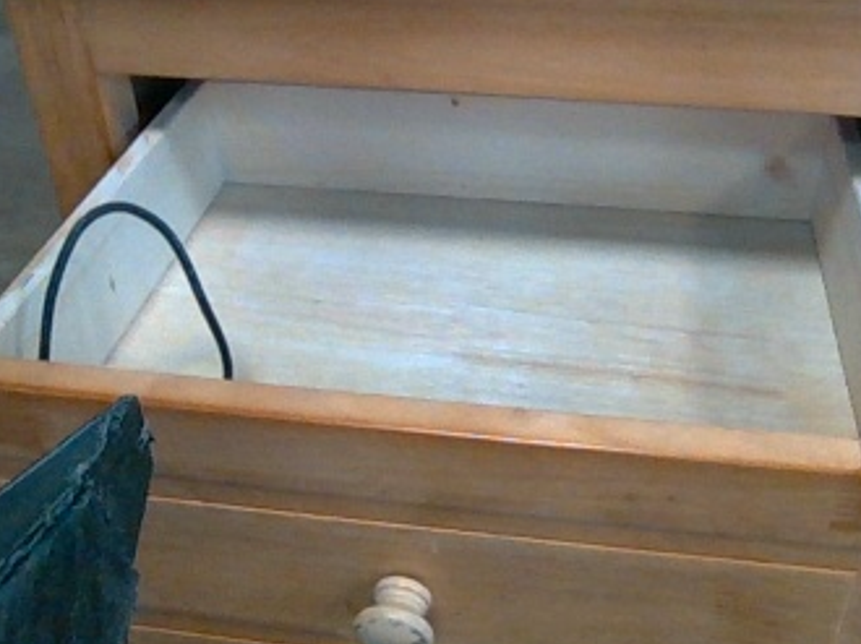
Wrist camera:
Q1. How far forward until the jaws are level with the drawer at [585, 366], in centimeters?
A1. 29.1 centimeters

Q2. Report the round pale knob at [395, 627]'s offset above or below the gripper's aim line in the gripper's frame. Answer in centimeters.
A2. 20.1 centimeters down

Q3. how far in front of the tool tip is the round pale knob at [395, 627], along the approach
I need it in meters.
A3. 0.129 meters

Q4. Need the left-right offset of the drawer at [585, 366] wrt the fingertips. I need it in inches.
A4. 1.6 inches to the right

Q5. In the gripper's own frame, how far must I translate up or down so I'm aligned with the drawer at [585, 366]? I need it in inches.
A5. 9.2 inches down

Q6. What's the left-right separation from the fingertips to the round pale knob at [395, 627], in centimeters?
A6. 3.2 centimeters to the left

